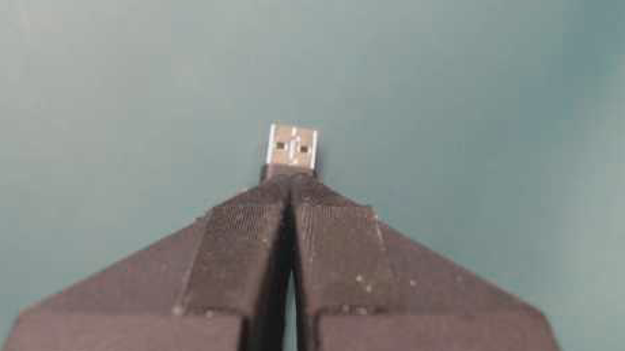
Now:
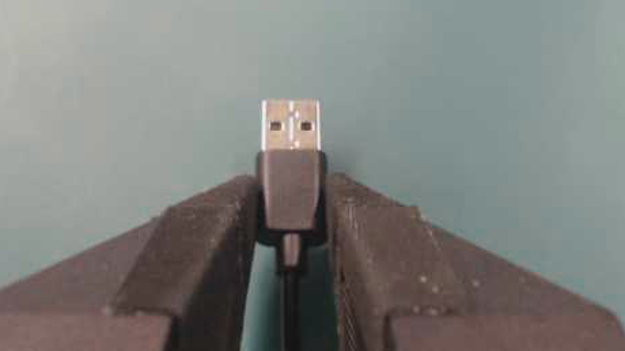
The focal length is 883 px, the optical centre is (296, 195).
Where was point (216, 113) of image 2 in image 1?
[192, 108]
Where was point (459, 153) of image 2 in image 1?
[387, 171]
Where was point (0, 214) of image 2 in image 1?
[0, 162]
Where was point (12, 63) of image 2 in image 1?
[24, 38]
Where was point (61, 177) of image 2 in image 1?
[55, 140]
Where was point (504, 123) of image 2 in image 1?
[427, 153]
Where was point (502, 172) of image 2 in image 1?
[418, 192]
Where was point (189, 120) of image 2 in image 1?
[169, 110]
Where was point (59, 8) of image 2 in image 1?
out of view
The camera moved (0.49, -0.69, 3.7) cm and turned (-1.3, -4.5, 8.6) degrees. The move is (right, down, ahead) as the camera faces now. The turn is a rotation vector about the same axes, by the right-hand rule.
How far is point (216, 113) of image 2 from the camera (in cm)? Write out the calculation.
Same point in image 1: (192, 108)
Lens distortion: small
With the camera's turn undone = (192, 108) rotated by (1.3, 4.5, -8.6) degrees = (248, 100)
Disparity in x = 248 − 216 = 32 px
Pixels from centre = 248 − 296 = -48 px
Depth = (focal length × move right − pixels from centre × move ahead) ÷ disparity = (883 × 0.49 − (-48) × 3.7) ÷ 32 = (432.67 − (-177.6)) ÷ 32 = 610.27 ÷ 32 = 19.1 cm
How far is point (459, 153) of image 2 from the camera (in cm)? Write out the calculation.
Same point in image 1: (387, 171)
Lens distortion: small
With the camera's turn undone = (387, 171) rotated by (1.3, 4.5, -8.6) degrees = (451, 132)
Disparity in y = 132 − 153 = -21 px
Pixels from centre = 132 − 195 = -63 px
Depth = (focal length × move down − pixels from centre × move ahead) ÷ disparity = (883 × (-0.69) − (-63) × 3.7) ÷ (-21) = (-609.27 − (-233.1)) ÷ (-21) = -376.17 ÷ (-21) = 17.9 cm
